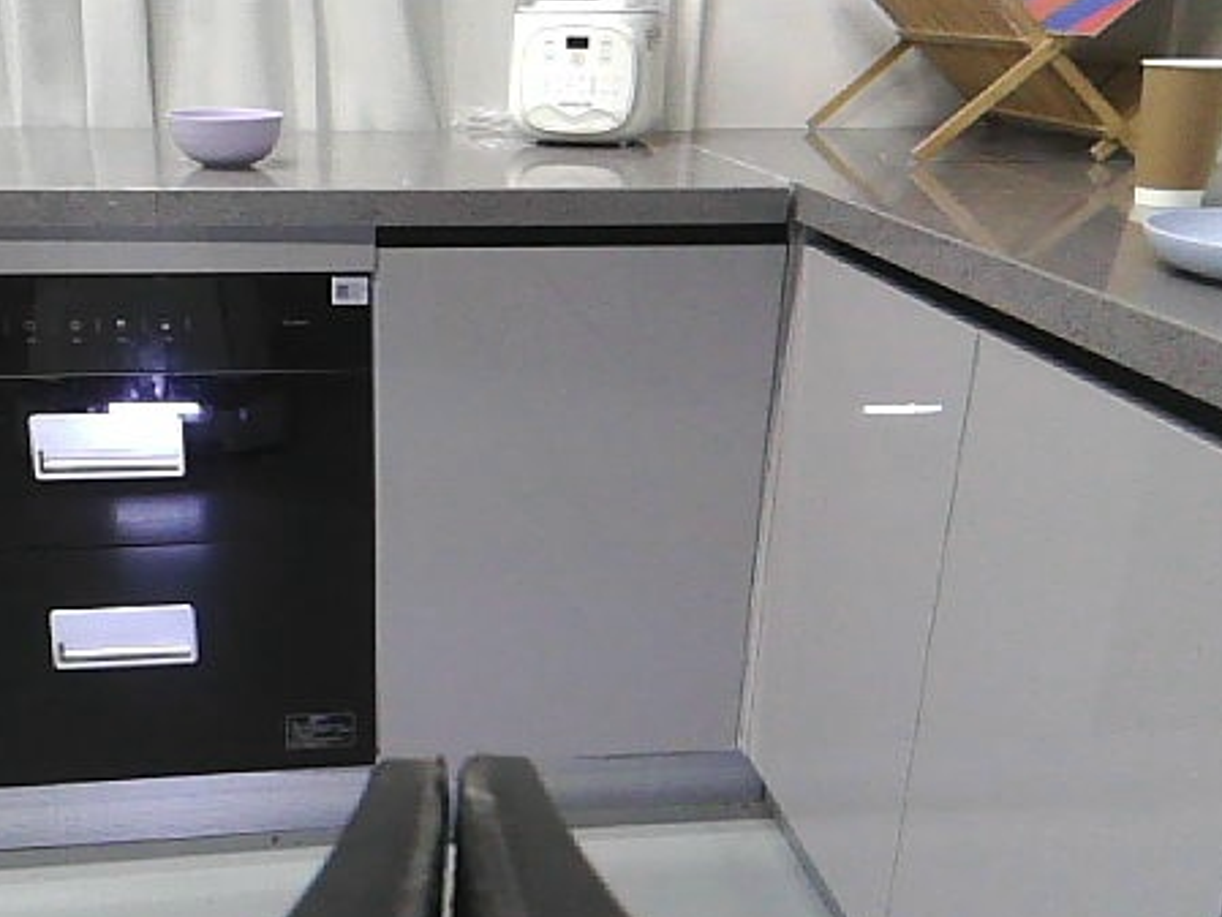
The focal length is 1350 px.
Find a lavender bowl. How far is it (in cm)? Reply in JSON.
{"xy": [227, 134], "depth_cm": 150.4}
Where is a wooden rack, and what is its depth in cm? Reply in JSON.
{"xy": [962, 23], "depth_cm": 174.5}
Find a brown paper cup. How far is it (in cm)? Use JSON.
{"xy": [1185, 131], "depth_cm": 124.4}
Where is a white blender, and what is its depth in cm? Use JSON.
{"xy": [591, 50], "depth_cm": 174.5}
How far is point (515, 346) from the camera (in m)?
1.512
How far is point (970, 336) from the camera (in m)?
1.112
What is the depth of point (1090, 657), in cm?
95.0
